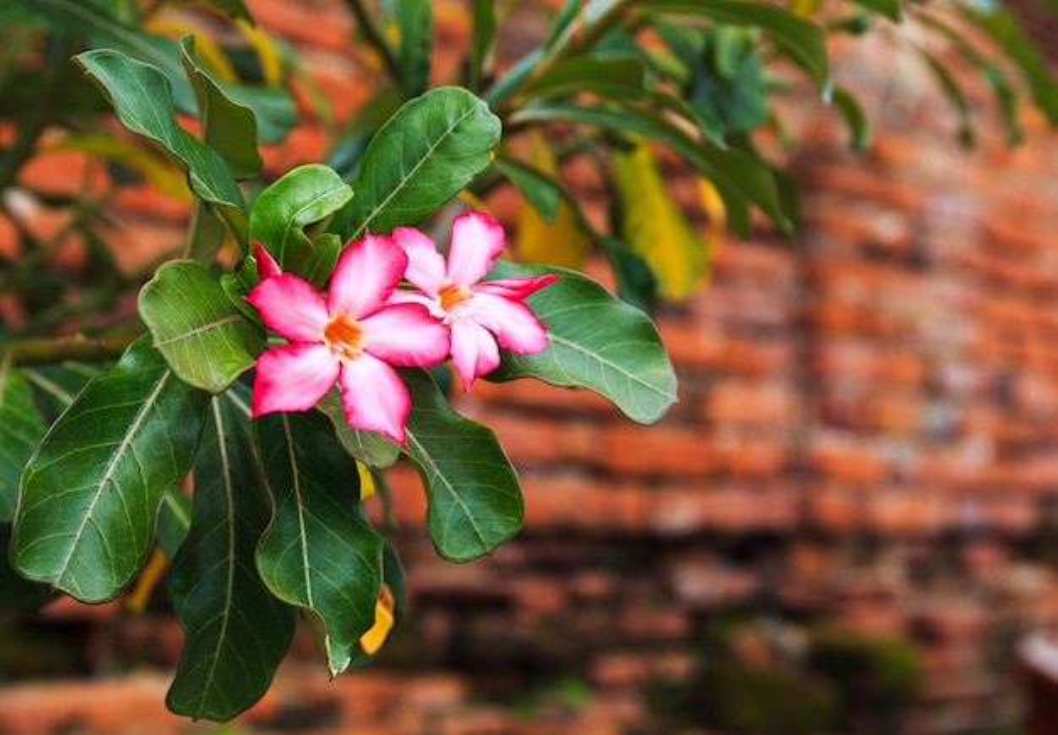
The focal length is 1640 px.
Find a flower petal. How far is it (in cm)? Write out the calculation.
Location: (293, 377)
Opposite edges: (254, 397), (333, 357)
Size in the image = √((333 - 254)² + (397 - 357)²) = 89 px
True size ≈ 2.6 cm
Distance from the camera = focal length × true size / size in the image = 1640 × 2.6 / 89 = 47.9 cm
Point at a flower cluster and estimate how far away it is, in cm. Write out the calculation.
Location: (389, 321)
Opposite edges: (257, 362), (555, 277)
Size in the image = √((555 - 257)² + (362 - 277)²) = 310 px
True size ≈ 9.4 cm
Distance from the camera = focal length × true size / size in the image = 1640 × 9.4 / 310 = 49.7 cm
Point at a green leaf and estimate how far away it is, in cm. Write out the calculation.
Location: (227, 577)
Opposite edges: (223, 718), (234, 391)
Size in the image = √((234 - 223)² + (718 - 391)²) = 327 px
True size ≈ 11.4 cm
Distance from the camera = focal length × true size / size in the image = 1640 × 11.4 / 327 = 57.2 cm
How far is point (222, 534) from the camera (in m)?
0.582
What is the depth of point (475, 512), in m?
0.535
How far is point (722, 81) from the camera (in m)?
0.814
